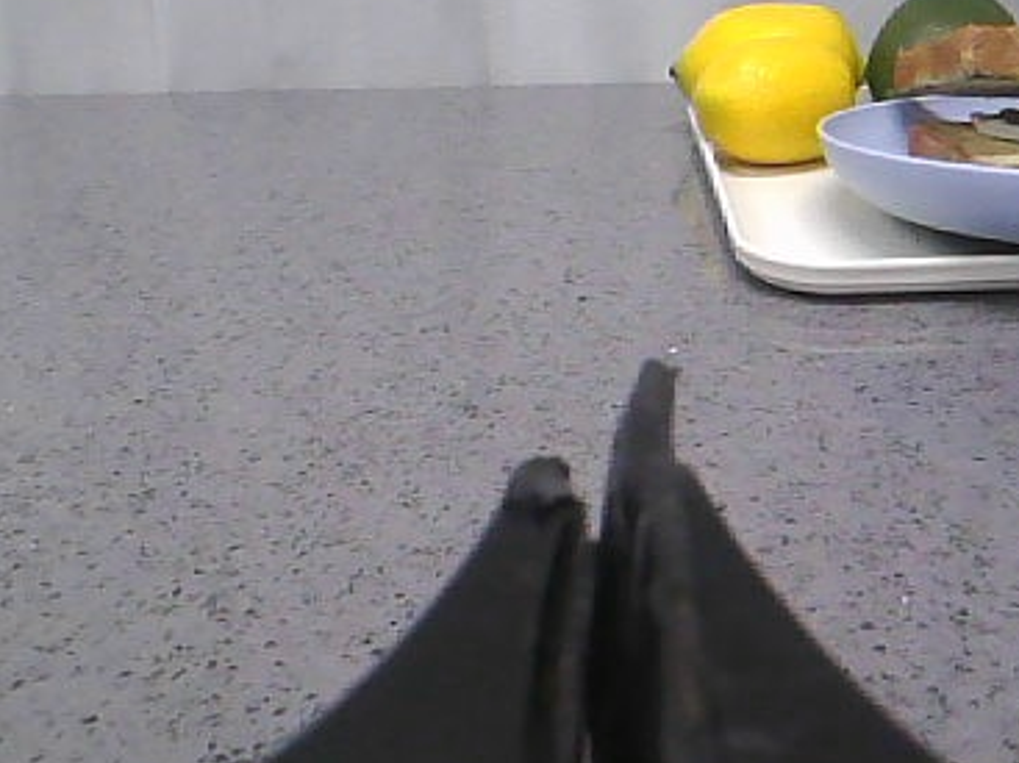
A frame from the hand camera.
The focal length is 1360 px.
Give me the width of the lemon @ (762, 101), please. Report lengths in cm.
around 7 cm
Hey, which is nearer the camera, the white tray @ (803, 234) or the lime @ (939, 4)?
the white tray
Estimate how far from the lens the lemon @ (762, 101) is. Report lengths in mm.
around 576 mm
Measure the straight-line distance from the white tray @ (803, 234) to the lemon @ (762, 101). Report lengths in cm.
around 9 cm
